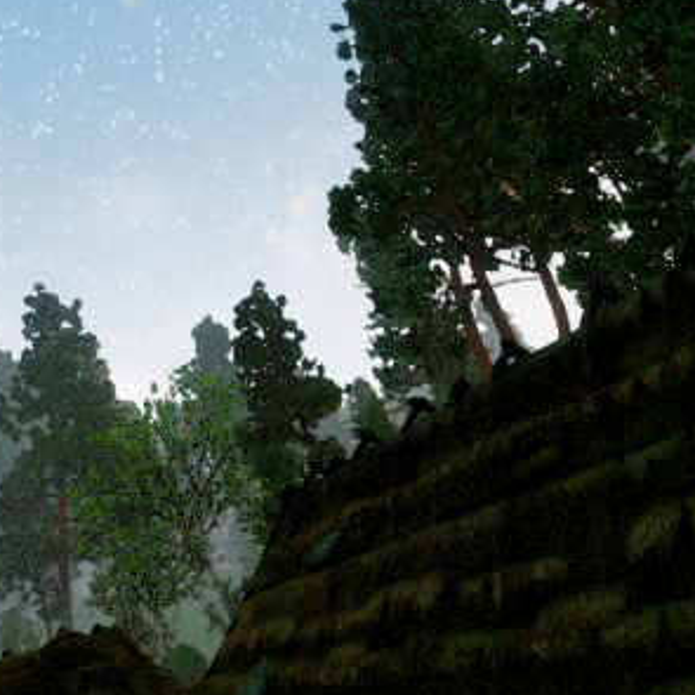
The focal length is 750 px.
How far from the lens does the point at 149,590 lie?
212 feet

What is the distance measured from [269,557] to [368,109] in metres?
53.0

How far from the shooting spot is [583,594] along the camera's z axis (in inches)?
262

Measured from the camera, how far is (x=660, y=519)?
6327mm

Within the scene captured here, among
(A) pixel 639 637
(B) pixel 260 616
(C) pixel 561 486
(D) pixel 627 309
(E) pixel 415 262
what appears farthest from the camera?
(E) pixel 415 262

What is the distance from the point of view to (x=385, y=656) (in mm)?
8635

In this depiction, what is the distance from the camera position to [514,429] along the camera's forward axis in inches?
375

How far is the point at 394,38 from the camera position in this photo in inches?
1669

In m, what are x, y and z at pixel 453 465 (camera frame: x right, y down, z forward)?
(1.33, 1.50, 10.27)

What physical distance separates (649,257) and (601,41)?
1796cm

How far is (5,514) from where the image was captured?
74.1m

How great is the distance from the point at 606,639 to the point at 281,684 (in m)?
5.99

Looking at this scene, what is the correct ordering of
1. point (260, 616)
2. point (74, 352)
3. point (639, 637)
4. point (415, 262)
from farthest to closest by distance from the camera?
1. point (74, 352)
2. point (415, 262)
3. point (260, 616)
4. point (639, 637)

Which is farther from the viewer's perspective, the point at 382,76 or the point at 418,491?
the point at 382,76

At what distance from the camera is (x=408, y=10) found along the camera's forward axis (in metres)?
41.7

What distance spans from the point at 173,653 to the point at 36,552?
25.6 metres

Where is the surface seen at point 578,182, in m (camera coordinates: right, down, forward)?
(10.35, -7.69, 35.39)

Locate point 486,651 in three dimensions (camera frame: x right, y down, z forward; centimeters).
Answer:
(121, 273, 729)

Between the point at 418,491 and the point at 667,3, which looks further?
the point at 667,3

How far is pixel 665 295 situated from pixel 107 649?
1390cm

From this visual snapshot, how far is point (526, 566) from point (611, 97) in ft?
106

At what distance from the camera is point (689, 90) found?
33072mm

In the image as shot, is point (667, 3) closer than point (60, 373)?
Yes
